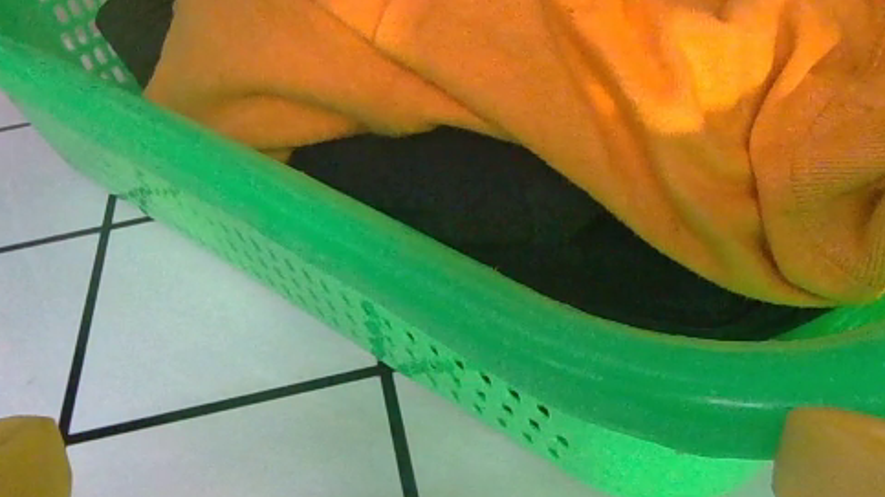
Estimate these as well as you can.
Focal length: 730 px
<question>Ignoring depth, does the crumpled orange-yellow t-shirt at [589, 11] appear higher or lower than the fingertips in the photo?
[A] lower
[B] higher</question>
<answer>B</answer>
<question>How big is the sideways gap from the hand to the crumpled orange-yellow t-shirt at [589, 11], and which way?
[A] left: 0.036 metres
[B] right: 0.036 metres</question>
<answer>B</answer>
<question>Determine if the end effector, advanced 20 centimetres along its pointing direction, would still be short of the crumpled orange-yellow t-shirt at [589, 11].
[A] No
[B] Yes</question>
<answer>A</answer>
